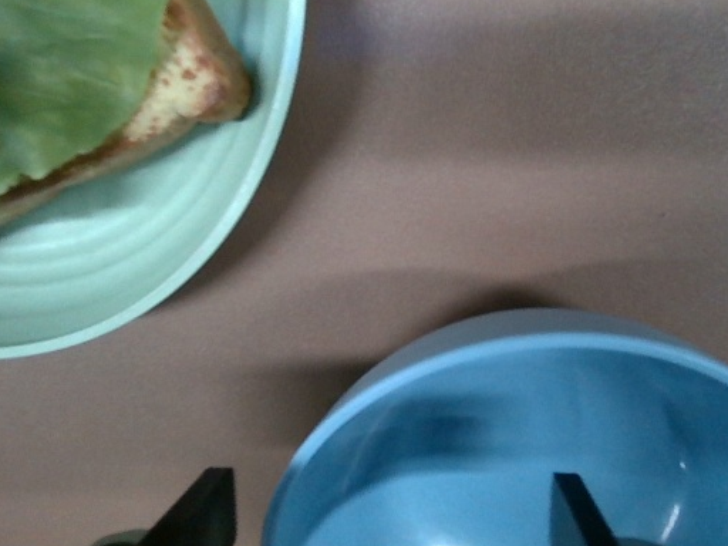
In the gripper's own frame, the round matte blue bowl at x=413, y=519's up/down displacement from the approach line is 1.2 centimetres down.
Moving straight along its axis, the tool tip reaches the level of the round matte blue bowl after 1.3 centimetres.
With respect to the gripper tips, the lateral displacement of the round matte blue bowl is 0.5 centimetres to the right.
